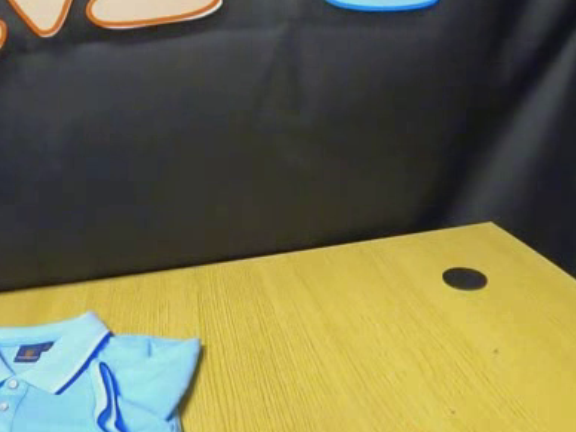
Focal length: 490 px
Seen from the camera, the point at column 337, row 165 lies at a depth of 24 in.
The point at column 94, row 308 lies at a distance from the point at column 129, row 76 of about 12 in.
From the viewpoint of this photo, the point at column 94, row 308 is 21 in away.
Looking through the camera, the point at column 129, row 76 is about 20 in away.
In the comparison between the point at column 103, row 306 and the point at column 486, row 104, the closer to the camera is the point at column 103, row 306.
The point at column 468, row 3 has a depth from the camera of 23 in.
